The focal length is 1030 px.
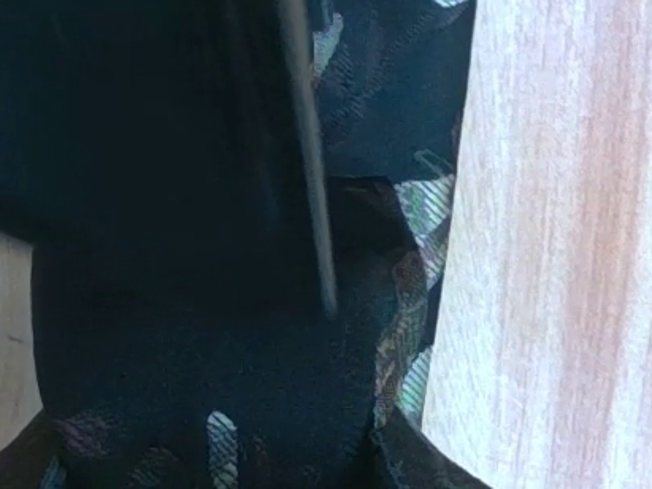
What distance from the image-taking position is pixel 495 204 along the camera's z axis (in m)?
0.158

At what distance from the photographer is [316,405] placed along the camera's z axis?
4.28 inches

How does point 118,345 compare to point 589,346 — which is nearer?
point 118,345

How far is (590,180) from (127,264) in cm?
9.0

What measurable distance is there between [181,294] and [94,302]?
0.039 ft

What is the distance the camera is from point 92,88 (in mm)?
71

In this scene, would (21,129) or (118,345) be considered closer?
(21,129)

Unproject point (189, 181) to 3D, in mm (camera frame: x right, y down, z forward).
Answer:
(-11, -5, 80)

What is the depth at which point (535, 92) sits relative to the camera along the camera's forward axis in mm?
157

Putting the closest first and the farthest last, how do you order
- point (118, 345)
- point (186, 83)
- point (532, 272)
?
point (186, 83)
point (118, 345)
point (532, 272)

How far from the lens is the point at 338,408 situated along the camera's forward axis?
0.110 meters

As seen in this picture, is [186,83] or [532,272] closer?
[186,83]

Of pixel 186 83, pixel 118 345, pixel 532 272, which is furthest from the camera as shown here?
pixel 532 272

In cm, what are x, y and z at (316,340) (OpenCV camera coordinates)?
(-0.1, 1.0, 10.8)

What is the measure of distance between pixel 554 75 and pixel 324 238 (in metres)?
0.078

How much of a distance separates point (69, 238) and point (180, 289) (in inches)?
0.52

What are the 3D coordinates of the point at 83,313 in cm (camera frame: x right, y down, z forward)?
(-2.5, 0.7, 10.5)

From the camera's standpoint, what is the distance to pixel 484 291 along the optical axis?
159mm

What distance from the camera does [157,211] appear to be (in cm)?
8.4

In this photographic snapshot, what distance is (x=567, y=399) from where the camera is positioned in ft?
0.532

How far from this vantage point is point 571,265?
6.30 inches

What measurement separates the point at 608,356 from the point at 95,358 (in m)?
0.088
